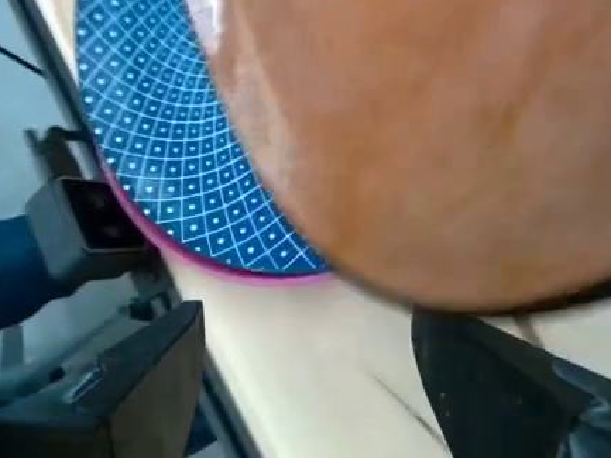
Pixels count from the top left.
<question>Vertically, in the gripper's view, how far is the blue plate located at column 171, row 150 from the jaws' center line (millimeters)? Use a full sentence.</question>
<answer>According to the wrist camera, the blue plate sits relative to the claw's center line at 18mm up.</answer>
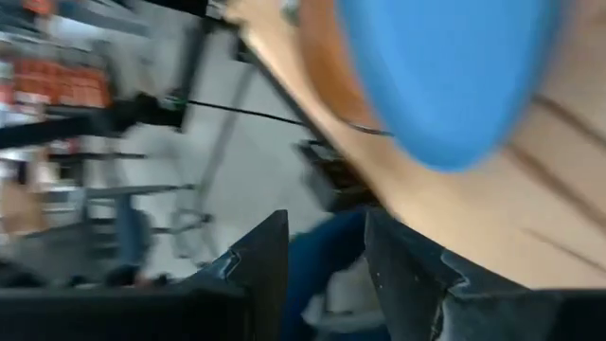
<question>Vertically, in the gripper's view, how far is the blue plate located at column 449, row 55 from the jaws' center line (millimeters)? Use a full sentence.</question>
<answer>According to the wrist camera, the blue plate sits relative to the claw's center line at 55mm up.</answer>
